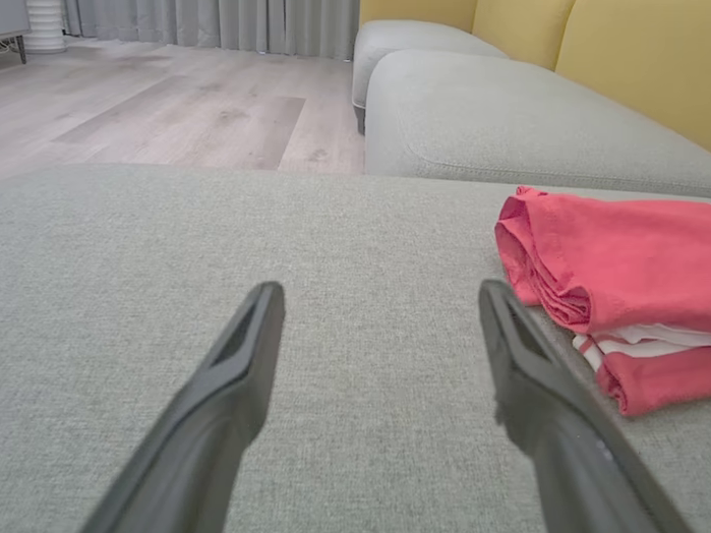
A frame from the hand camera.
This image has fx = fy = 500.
the spot at (310, 338) farther than the spot at (58, 499) by (cm) = 7
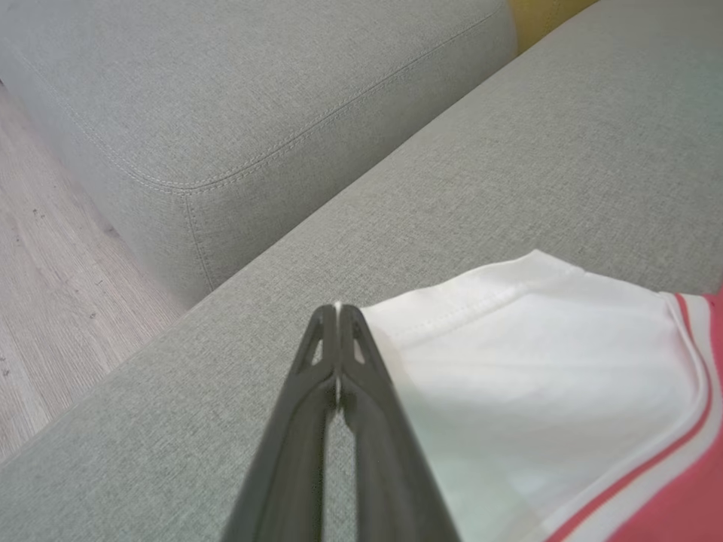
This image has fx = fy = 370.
the spot at (594, 71) farther than the spot at (178, 373) by (cm) = 13
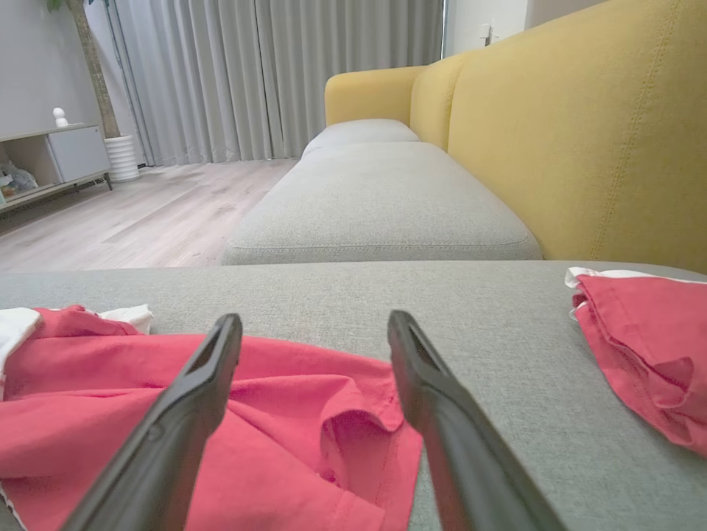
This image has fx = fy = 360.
the spot at (316, 98) farther than the spot at (580, 74) by (cm) = 287
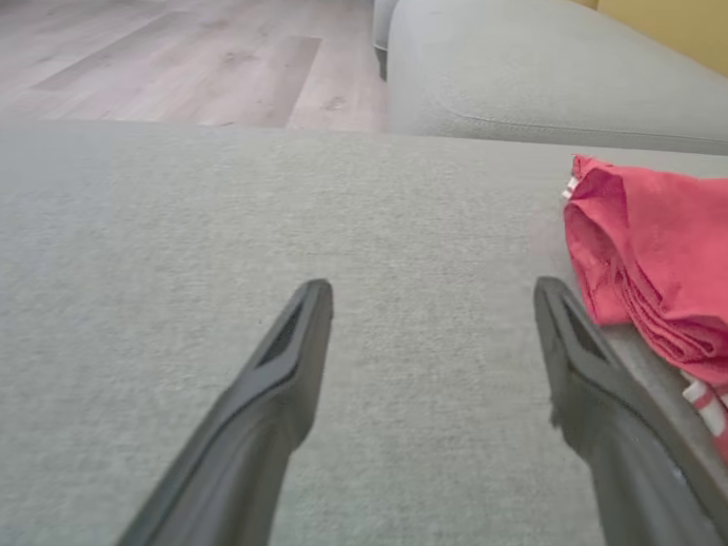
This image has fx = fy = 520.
the spot at (336, 225) farther than the spot at (53, 391) by (cm) = 8
